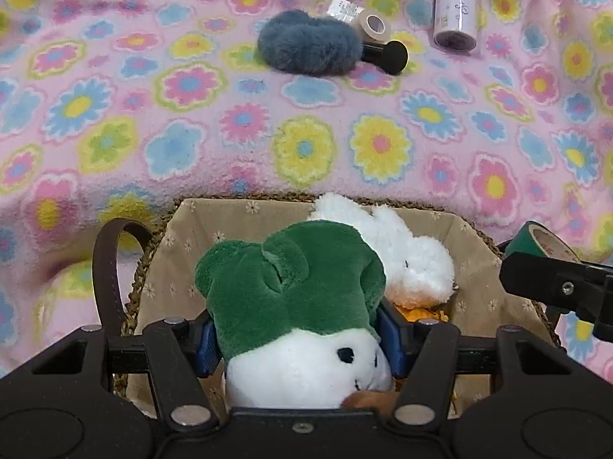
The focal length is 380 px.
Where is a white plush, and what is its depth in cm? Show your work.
Position in the image: (403, 250)
Opposite edges: (338, 194), (446, 302)
Size in the image = sqrt((446 - 338)^2 + (302 - 194)^2) = 153 px
True size: about 10.5 cm
Depth = focal length * true size / size in the image = 380 * 10.5 / 153 = 26.1 cm
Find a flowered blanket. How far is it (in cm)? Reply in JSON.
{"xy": [199, 113], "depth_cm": 29.9}
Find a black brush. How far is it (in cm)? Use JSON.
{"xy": [385, 54], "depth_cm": 38.4}
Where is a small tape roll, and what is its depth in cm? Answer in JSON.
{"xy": [375, 26], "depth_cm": 43.2}
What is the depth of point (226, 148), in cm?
27.6
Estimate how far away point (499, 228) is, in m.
0.29
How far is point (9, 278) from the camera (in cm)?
24.1
